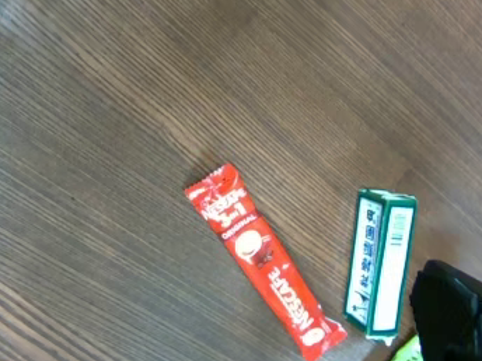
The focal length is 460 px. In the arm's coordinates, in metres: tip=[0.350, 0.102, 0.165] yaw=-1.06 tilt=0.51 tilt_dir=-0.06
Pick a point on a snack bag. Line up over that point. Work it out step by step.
Snack bag: at (220, 197)
Spot straight below the gripper: (101, 174)
Offset right in the image ≈ 0.074 m
Offset up in the image ≈ -0.016 m
Image right, in the arm's axes = (cos(yaw), sin(yaw)) = (cos(-1.06), sin(-1.06)) = (0.489, -0.872)
Image up, in the arm's axes = (-sin(yaw), cos(yaw)) = (0.872, 0.489)
Move = offset right × image right + offset up × image up = 0.074 × (0.489, -0.872) + (-0.016) × (0.872, 0.489) = (0.022, -0.072) m
Goal = tip + move = (0.350, 0.102) + (0.022, -0.072) = (0.372, 0.030) m
Length of the move = √(0.022² + (-0.072)²) = 0.075 m
Lined up before the move (within 0.02 m)? 0.075 ≥ 0.02, so no
